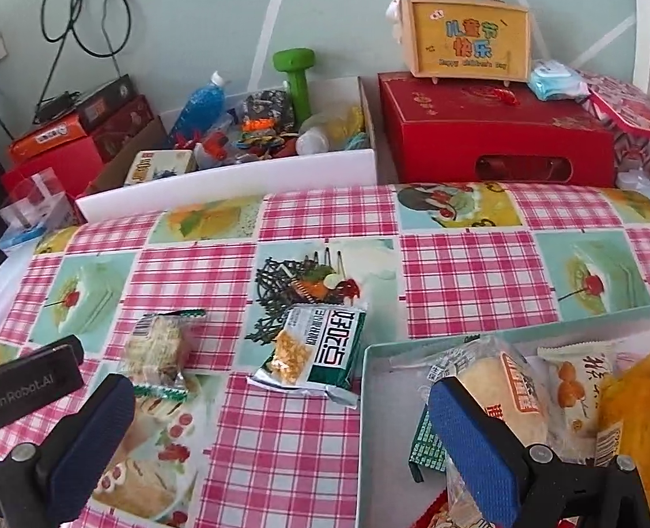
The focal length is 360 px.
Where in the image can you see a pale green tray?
(359, 444)

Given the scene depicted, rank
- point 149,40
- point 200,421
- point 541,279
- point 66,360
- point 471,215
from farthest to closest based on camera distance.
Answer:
point 149,40 → point 471,215 → point 541,279 → point 200,421 → point 66,360

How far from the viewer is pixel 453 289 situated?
0.860ft

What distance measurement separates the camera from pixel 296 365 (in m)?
0.208

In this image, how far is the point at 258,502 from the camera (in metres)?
0.171

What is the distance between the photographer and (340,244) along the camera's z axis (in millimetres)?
302

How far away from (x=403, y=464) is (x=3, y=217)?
681mm

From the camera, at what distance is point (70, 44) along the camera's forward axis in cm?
48.5

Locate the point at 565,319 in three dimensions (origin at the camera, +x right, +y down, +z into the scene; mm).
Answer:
(190, 41, 229)

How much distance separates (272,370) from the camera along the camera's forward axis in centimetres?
21.3

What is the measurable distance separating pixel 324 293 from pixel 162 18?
1.972 feet

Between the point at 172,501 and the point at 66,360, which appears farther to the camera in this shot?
the point at 172,501

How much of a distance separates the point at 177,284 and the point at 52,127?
455mm

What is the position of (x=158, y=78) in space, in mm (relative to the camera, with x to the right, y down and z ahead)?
(-317, -375, 579)

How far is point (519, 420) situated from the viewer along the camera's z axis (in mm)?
116

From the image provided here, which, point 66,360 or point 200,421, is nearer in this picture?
point 66,360

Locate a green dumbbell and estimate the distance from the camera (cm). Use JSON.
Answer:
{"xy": [296, 81], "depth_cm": 54.6}

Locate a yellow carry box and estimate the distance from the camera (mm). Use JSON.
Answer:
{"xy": [469, 35], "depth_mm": 426}

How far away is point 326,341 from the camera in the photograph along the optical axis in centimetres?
22.0

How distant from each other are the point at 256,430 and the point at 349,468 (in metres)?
0.064
